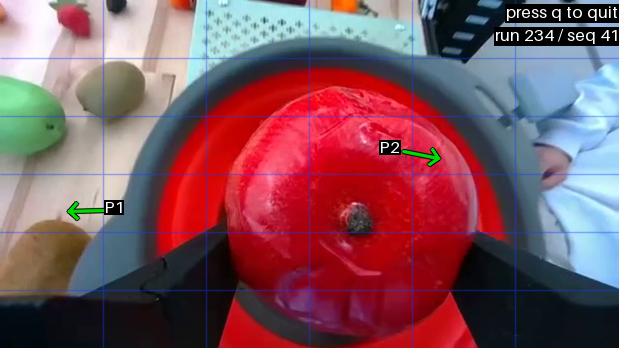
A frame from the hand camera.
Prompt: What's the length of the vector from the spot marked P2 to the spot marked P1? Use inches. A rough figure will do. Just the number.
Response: 15

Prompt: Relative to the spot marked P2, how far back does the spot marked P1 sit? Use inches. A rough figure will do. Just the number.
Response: 10

